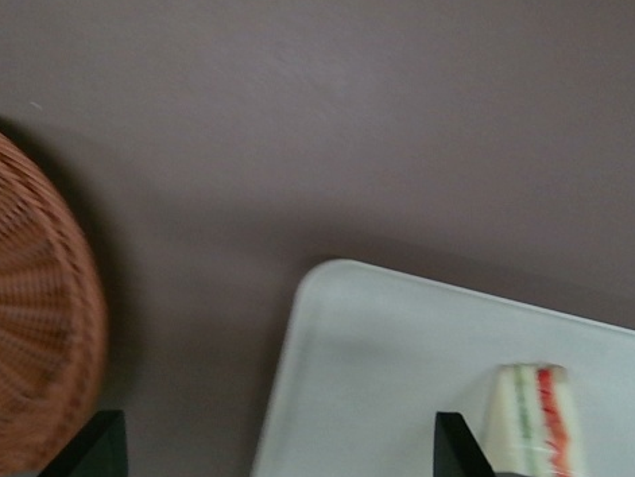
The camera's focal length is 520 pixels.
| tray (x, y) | (387, 380) |
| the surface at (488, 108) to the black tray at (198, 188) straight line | no black tray in this image |
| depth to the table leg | not found |
